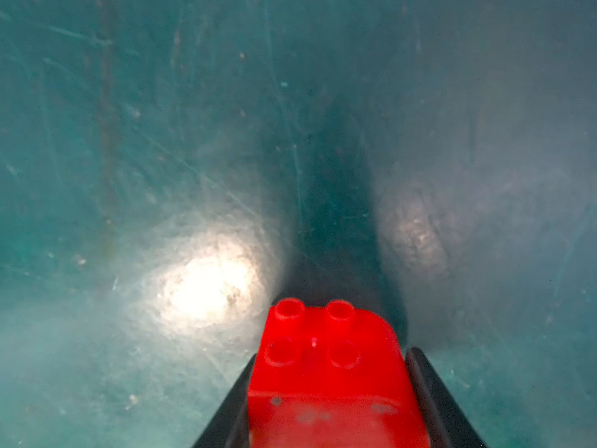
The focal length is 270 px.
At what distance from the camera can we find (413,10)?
6.6 centimetres

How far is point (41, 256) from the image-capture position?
0.097 m

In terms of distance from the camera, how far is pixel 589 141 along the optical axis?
73 mm

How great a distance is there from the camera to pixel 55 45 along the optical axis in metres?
0.076

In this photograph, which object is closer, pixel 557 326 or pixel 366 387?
pixel 366 387

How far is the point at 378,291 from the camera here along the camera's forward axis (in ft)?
0.309

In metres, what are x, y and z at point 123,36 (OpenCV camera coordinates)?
(-0.045, -0.046, 0.074)

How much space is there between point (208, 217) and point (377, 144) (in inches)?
2.19

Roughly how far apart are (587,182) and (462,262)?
0.044m

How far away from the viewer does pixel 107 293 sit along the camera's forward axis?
10.0cm

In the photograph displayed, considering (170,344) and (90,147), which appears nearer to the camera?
(90,147)

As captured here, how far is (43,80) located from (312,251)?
0.283 ft

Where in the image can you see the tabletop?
[101,154]

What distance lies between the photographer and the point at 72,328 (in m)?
0.106

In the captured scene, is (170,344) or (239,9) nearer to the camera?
(239,9)

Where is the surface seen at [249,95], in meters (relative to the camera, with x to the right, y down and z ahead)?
(-0.013, -0.033, 0.076)

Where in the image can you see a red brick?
[330,379]

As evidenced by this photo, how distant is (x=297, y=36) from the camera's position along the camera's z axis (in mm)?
70

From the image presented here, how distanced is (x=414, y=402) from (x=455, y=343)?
0.043 metres
